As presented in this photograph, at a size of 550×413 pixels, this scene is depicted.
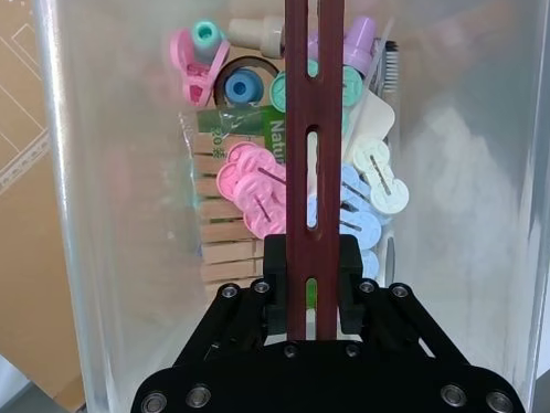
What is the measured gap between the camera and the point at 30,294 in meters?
0.465

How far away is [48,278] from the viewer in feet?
1.521

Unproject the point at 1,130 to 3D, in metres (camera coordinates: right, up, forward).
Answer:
(-0.272, 0.075, 0.431)

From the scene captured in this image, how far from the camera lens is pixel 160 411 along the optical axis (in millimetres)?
106

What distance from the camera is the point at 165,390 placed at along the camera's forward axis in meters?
0.111

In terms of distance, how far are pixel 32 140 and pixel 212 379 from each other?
1.341 ft

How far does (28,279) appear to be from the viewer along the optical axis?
46.2 centimetres

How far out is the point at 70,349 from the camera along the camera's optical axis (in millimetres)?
481

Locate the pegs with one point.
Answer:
(251, 187)

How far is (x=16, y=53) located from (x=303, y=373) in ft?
1.447

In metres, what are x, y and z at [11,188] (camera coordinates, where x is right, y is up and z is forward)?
(-0.269, 0.019, 0.442)

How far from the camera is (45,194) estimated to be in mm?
446

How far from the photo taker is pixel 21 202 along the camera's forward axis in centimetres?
44.6
